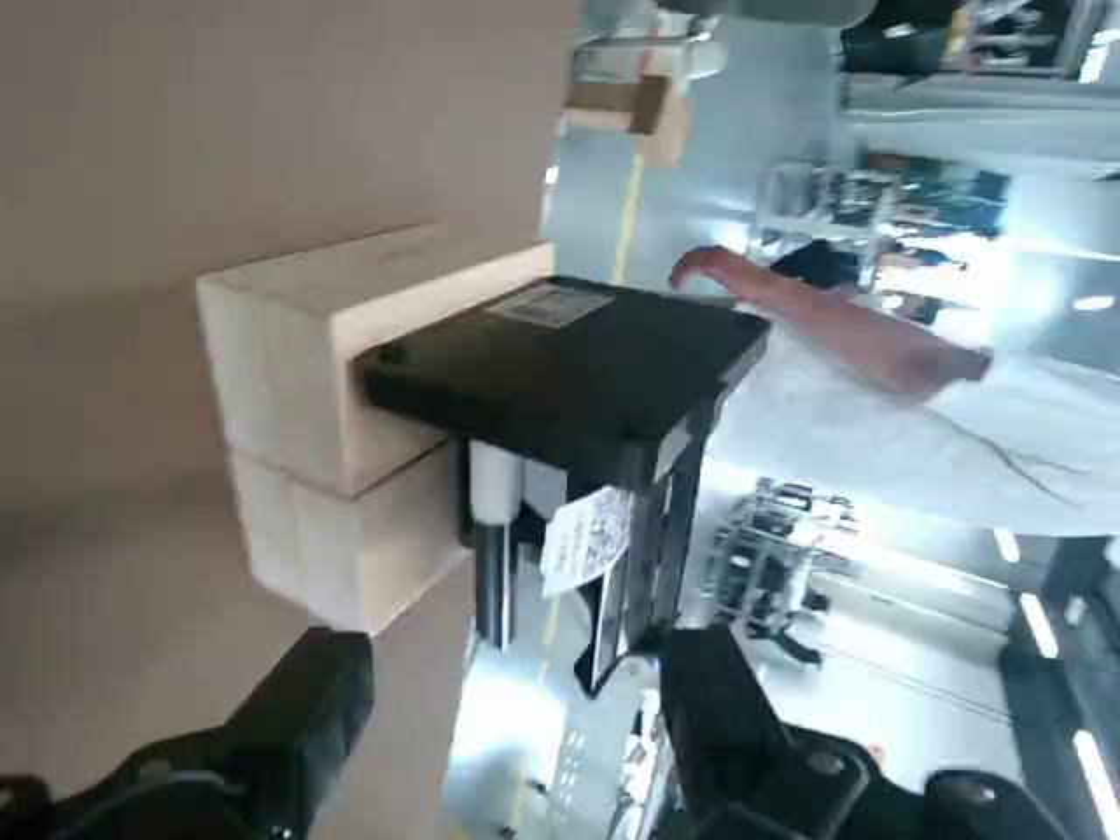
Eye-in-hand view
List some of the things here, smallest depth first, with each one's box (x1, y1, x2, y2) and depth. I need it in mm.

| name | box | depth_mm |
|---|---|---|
| black metal device | [355, 276, 768, 693] | 307 |
| wooden block | [198, 226, 553, 495] | 323 |
| wooden block | [231, 443, 471, 634] | 363 |

